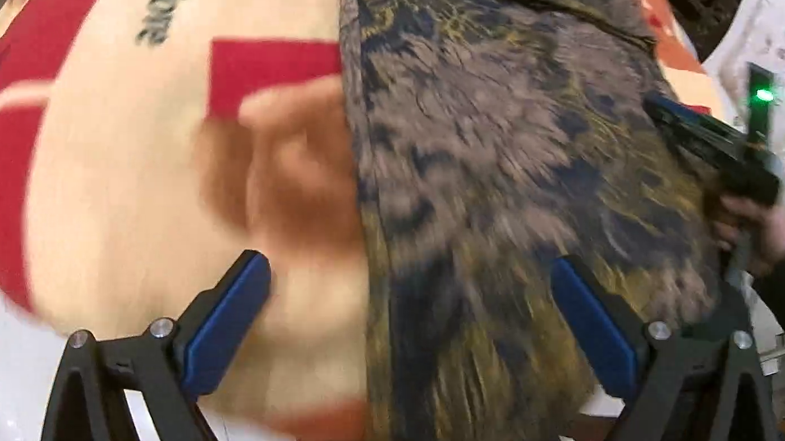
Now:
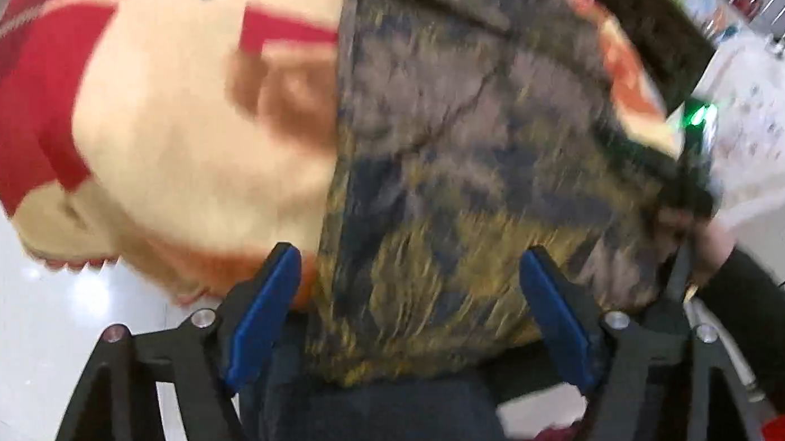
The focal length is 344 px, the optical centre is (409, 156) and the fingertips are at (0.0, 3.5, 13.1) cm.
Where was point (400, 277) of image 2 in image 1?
[467, 397]
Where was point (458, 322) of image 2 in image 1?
[532, 419]
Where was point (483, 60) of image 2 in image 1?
[522, 48]
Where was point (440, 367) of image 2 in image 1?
out of view
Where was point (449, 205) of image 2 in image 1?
[516, 281]
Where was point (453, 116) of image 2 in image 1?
[503, 145]
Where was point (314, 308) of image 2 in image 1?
out of view
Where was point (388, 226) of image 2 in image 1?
[446, 336]
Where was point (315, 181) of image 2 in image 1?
[345, 310]
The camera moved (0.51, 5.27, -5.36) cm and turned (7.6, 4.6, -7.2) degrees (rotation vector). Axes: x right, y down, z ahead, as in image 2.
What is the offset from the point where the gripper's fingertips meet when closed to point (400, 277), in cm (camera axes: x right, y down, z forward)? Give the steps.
In image 1: (467, 397)
Lens distortion: too large to triangulate
Depth ~ 14.9 cm
Right of the camera ~ -0.4 cm
Down from the camera ~ 5.5 cm
Offset = (right, down, depth) - fingertips = (-0.4, 5.5, 14.9) - (0.0, 3.5, 13.1) = (-0.4, 2.0, 1.8) cm
Would closing now pinch that exact spot? no
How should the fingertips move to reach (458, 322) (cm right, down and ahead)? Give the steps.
In image 1: (532, 419)
Lens distortion: too large to triangulate
Depth ~ 15.0 cm
Right of the camera ~ 2.3 cm
Down from the camera ~ 7.9 cm
Offset = (right, down, depth) - fingertips = (2.3, 7.9, 15.0) - (0.0, 3.5, 13.1) = (2.3, 4.4, 1.9) cm
Would closing now pinch that exact spot? no
